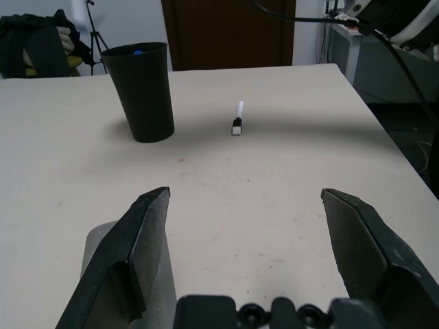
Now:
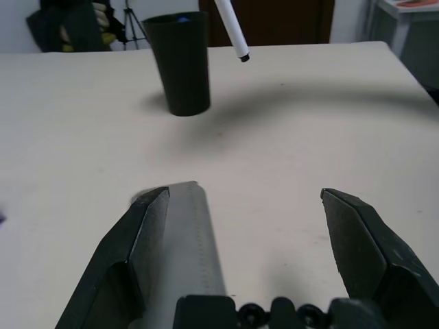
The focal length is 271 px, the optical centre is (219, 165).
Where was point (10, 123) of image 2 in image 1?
out of view
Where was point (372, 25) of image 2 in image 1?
[328, 46]
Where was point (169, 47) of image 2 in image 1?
[128, 78]
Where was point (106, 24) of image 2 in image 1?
[71, 47]
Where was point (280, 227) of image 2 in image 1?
[240, 252]
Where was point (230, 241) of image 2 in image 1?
[190, 270]
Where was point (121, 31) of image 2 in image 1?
[88, 54]
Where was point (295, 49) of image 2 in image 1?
[256, 72]
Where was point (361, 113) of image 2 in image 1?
[316, 133]
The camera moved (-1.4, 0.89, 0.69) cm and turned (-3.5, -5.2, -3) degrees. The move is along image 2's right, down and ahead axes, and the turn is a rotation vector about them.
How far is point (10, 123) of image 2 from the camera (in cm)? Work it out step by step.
In image 1: out of view, so can't triangulate
Depth: about 40.1 cm
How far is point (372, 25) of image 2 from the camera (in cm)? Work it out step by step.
In image 1: (328, 46)
Lens distortion: small
With the camera's turn undone = (328, 46) rotated by (3.5, 5.2, 3) degrees = (369, 27)
Shift in x = 369 - 372 = -3 px, too small to triangulate
Depth: about 158.3 cm
